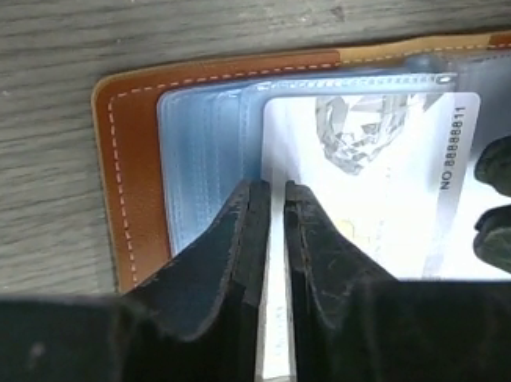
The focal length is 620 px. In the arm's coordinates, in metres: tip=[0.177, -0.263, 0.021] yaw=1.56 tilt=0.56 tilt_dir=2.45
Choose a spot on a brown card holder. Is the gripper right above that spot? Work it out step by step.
Brown card holder: at (126, 97)
Spot straight below the gripper: (258, 175)
Gap right in the picture ~ -0.030 m
Gap up in the picture ~ 0.028 m
Picture right, in the arm's axes = (cos(yaw), sin(yaw)) = (cos(1.56), sin(1.56)) = (0.011, 1.000)
Picture up, in the arm's axes = (-sin(yaw), cos(yaw)) = (-1.000, 0.011)
Move = gap right * picture right + gap up * picture up = -0.030 * (0.011, 1.000) + 0.028 * (-1.000, 0.011) = (-0.028, -0.030) m
Target = tip + move = (0.177, -0.263) + (-0.028, -0.030) = (0.149, -0.293) m
Distance to move = sqrt((-0.028)**2 + (-0.030)**2) = 0.041 m
Lined up (within 0.02 m)? 0.041 >= 0.02, so no
